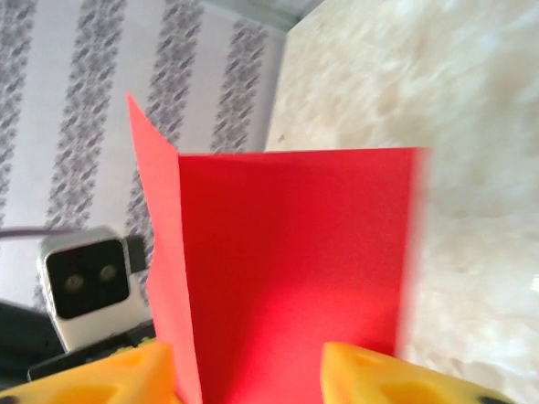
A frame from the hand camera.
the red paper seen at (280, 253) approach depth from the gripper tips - 1 cm
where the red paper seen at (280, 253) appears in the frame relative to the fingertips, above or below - above
